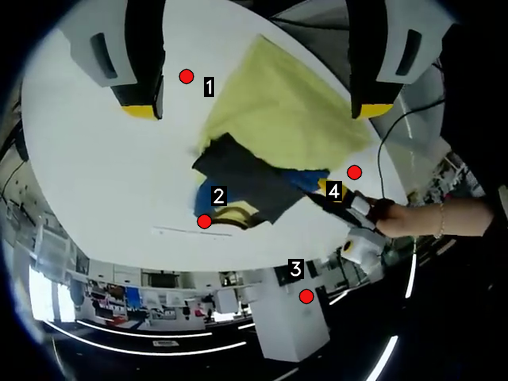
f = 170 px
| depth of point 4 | 47.4 centimeters. |
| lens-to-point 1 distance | 17.6 centimeters. |
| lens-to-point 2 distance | 48.9 centimeters. |
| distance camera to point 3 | 280.8 centimeters. |
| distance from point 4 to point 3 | 328.1 centimeters. |
